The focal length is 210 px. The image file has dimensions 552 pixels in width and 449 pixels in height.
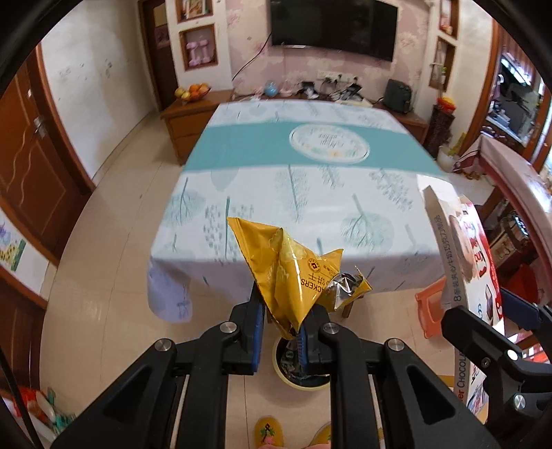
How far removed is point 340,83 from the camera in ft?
4.970

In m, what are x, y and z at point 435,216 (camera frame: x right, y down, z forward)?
(0.086, -0.010, 0.090)

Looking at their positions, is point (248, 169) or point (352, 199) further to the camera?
point (248, 169)

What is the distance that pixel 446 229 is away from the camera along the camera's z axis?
0.278ft

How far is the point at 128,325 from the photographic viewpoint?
82.2 centimetres

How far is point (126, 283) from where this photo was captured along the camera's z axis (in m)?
0.965

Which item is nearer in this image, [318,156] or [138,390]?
[138,390]

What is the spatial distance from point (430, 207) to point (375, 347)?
3.11 inches

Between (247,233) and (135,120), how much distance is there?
3189 millimetres

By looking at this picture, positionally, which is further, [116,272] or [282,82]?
[282,82]

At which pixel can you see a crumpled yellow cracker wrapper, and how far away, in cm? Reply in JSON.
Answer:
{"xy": [288, 273], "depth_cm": 9.7}

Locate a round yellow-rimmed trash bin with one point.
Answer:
(281,366)

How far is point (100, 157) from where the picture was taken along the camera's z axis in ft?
5.250

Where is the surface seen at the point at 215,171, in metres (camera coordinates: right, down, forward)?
(-0.125, -0.130, 0.418)

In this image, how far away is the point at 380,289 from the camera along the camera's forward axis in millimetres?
391

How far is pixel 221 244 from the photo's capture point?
0.311m

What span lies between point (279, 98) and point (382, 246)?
1.675 metres

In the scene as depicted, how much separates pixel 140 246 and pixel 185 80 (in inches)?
54.02

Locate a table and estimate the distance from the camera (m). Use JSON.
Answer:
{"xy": [262, 207], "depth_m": 0.353}

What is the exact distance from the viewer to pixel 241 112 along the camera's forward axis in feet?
2.020
